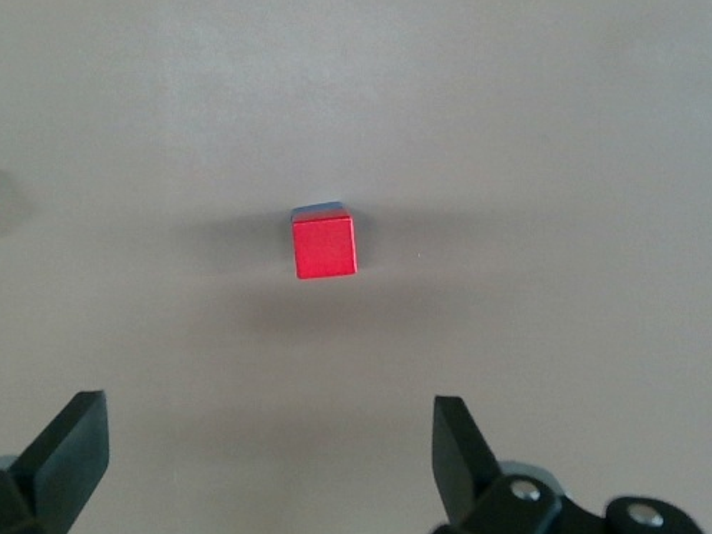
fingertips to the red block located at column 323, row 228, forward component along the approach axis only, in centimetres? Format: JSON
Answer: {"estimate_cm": 29}
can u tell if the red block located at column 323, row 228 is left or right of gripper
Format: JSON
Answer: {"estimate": "right"}
